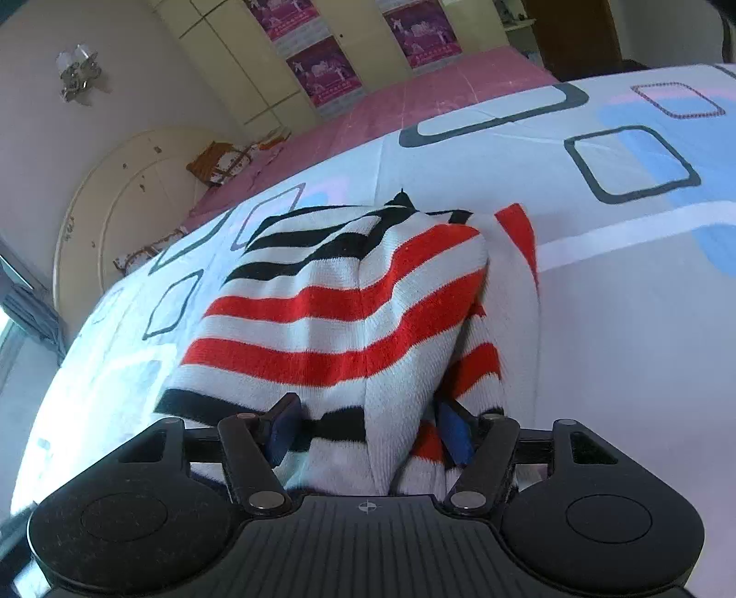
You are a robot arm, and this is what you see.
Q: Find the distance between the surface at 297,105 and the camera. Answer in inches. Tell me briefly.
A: The surface at 297,105 is at a depth of 82.2 inches.
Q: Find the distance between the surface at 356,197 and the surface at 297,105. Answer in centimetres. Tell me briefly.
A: As the crow flies, the surface at 356,197 to the surface at 297,105 is 228.0 centimetres.
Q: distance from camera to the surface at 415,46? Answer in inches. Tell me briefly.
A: The camera is separated from the surface at 415,46 by 67.5 inches.
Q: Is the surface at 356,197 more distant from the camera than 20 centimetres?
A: yes
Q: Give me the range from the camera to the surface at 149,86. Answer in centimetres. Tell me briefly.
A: In this image, the depth of the surface at 149,86 is roughly 140.8 centimetres.
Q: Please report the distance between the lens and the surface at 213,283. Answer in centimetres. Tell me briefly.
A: The surface at 213,283 sits 39.6 centimetres from the camera.
